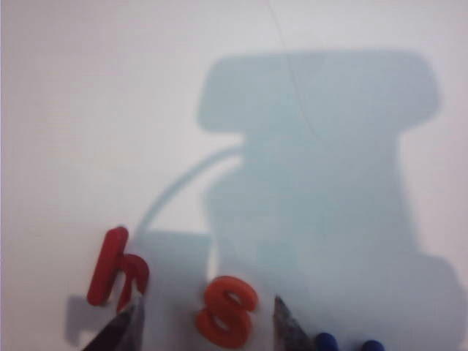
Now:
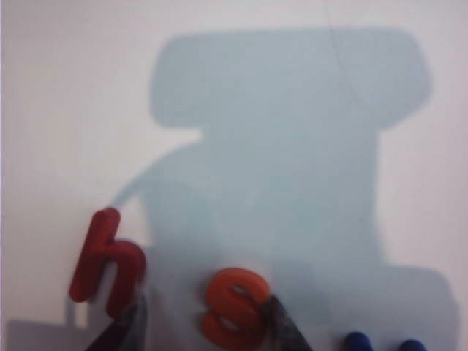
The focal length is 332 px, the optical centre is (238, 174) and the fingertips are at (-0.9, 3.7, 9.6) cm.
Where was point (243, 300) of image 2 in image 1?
[233, 304]
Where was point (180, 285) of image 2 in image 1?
[179, 292]
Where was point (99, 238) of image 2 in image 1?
[111, 252]
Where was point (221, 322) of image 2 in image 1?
[215, 322]
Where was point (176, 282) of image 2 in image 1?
[175, 289]
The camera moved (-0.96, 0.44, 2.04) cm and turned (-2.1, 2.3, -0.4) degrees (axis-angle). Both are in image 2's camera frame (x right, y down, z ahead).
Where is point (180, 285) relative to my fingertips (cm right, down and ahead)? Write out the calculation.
Same point in image 1: (179, 292)
Lens distortion: small
Corrected for the turn = (179, 292) rotated by (2.1, -2.3, 0.4) degrees = (165, 279)
Shift in x = 165 - 180 = -15 px
Pixels from centre = 165 - 238 = -73 px
Depth = (focal length * move right - pixels from centre * move ahead) / shift = (332 * (-0.96) - (-73) * 2.04) / (-15) = (-318.72 - (-148.92)) / (-15) = -169.8 / (-15) = 11.3 cm
Right of the camera = (x - centre x) * depth / focal length = (180 - 238) * 11.3 / 332 = -2.0 cm
Down from the camera = (y - centre y) * depth / focal length = (285 - 174) * 11.3 / 332 = 3.8 cm
From the fingertips = (right, down, depth) - fingertips = (-2.0, 3.8, 11.3) - (-0.9, 3.7, 9.6) = (-1.1, 0.1, 1.7) cm
Between the fingers? maybe
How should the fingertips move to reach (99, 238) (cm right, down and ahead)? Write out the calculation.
Same point in image 1: (111, 252)
Lens distortion: small
Corrected for the turn = (111, 252) rotated by (2.1, -2.3, 0.4) degrees = (96, 239)
Shift in x = 96 - 99 = -3 px, too small to triangulate
Depth by eye ~ 10.4 cm
Right of the camera = (x - centre x) * depth / focal length = (99 - 238) * 10.4 / 332 = -4.4 cm
Down from the camera = (y - centre y) * depth / focal length = (238 - 174) * 10.4 / 332 = 2.0 cm
From the fingertips = (right, down, depth) - fingertips = (-4.4, 2.0, 10.4) - (-0.9, 3.7, 9.6) = (-3.5, -1.7, 0.8) cm
Between the fingers? no
